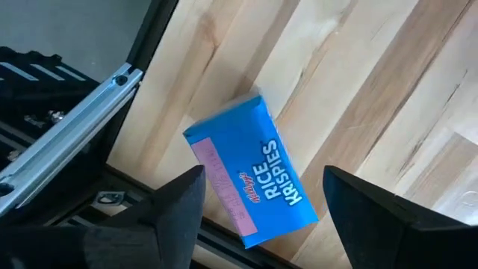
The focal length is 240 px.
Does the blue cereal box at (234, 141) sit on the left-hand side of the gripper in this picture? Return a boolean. True
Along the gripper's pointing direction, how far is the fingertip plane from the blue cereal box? 8 mm
